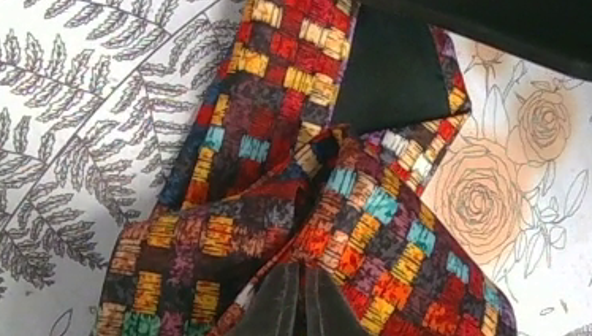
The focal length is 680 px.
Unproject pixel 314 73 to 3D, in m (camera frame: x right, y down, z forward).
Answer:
(0.005, -0.025, 0.183)

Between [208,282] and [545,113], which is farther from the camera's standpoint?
[545,113]

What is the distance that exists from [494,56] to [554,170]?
0.05m

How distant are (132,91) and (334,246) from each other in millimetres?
68

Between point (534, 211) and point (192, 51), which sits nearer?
point (192, 51)

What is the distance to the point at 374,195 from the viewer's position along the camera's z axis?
0.16m

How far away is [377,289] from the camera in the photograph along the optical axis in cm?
15.0

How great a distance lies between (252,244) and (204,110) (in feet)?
0.16

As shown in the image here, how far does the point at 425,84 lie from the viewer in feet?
0.68

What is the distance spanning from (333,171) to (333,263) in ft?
0.07

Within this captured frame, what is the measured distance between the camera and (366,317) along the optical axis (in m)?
0.15

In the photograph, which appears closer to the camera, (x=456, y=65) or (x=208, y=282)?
(x=208, y=282)

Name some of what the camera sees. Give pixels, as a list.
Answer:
- tie [274,187]

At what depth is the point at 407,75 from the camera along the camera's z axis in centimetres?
20.4

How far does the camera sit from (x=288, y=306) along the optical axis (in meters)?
0.12

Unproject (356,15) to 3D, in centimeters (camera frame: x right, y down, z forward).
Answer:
(1.8, -4.4, 19.8)

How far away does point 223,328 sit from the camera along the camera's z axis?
0.14 meters

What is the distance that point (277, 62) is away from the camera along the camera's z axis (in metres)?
0.18
